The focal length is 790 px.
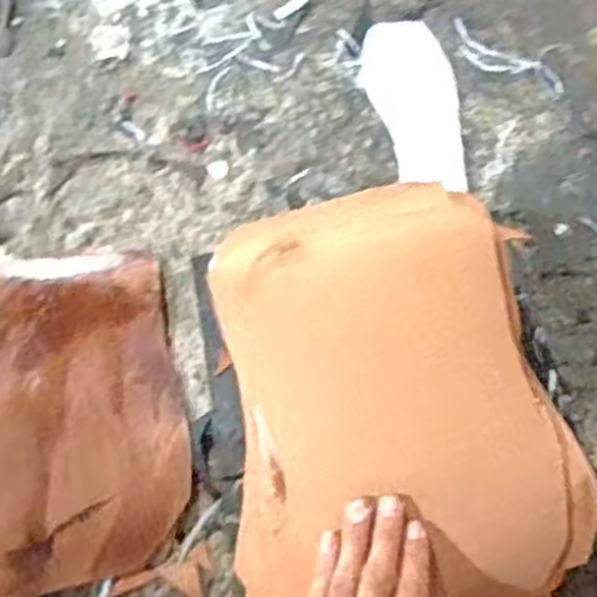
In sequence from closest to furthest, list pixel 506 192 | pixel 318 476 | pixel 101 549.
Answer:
pixel 318 476, pixel 101 549, pixel 506 192

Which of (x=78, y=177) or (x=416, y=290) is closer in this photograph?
(x=416, y=290)

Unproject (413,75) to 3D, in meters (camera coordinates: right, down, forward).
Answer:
(0.110, -0.214, 0.739)

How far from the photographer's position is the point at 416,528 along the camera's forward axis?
18.51 inches

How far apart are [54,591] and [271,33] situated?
0.527 m

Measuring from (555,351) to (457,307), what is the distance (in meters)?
0.165

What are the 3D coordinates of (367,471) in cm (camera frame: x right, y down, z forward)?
(4.3, 10.5, 49.9)

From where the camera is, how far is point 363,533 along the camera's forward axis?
0.465m

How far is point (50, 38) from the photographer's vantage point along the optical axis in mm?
789

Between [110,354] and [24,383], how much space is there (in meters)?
0.070

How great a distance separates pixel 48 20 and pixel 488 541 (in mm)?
646

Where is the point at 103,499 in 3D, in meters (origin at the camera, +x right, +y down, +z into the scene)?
(-0.148, 0.151, 0.627)

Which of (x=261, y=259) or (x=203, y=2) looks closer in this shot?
(x=261, y=259)

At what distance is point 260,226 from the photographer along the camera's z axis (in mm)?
561

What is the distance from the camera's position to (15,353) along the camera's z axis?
0.669m

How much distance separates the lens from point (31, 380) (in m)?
0.662

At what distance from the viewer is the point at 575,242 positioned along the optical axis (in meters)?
0.670

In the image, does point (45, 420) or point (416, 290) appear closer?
point (416, 290)

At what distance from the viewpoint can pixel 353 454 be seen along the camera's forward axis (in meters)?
0.503

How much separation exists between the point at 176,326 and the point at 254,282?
0.171 m

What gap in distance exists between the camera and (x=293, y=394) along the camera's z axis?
514 millimetres

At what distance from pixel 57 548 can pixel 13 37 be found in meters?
0.494

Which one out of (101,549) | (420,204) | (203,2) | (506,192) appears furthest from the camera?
(203,2)
